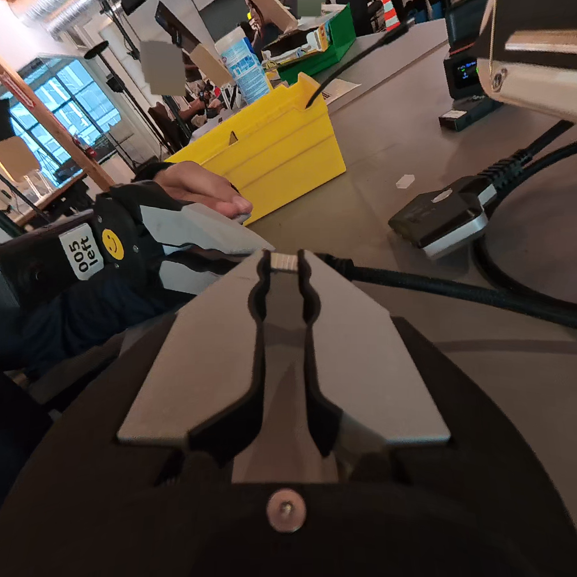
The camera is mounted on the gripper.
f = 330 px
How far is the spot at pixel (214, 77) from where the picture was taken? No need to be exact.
176 cm
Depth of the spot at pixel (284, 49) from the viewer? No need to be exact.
96 cm
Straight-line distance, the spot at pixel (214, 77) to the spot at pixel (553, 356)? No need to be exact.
206 cm
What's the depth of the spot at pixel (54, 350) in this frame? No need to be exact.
44 cm
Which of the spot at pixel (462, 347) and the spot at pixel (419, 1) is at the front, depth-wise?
The spot at pixel (462, 347)
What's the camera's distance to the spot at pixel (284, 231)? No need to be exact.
39 cm
